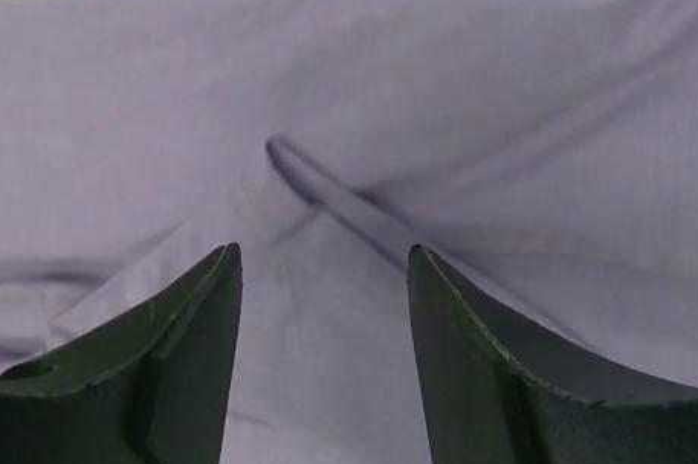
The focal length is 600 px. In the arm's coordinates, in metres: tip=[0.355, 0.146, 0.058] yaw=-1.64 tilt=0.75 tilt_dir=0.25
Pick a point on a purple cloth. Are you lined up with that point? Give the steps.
Purple cloth: at (558, 103)
Where the gripper would land if lowered vertically: (355, 230)
Error right in the picture ≈ 0.054 m
Error up in the picture ≈ 0.039 m
Picture right, in the arm's axes = (cos(yaw), sin(yaw)) = (cos(-1.64), sin(-1.64)) = (-0.069, -0.998)
Picture up, in the arm's axes = (-sin(yaw), cos(yaw)) = (0.998, -0.069)
Move = error right · picture right + error up · picture up = 0.054 · (-0.069, -0.998) + 0.039 · (0.998, -0.069) = (0.035, -0.057) m
Target = tip + move = (0.355, 0.146) + (0.035, -0.057) = (0.390, 0.089) m
Distance to move = √(0.035² + (-0.057)²) = 0.067 m
Lined up (within 0.02 m)? 0.067 ≥ 0.02, so no
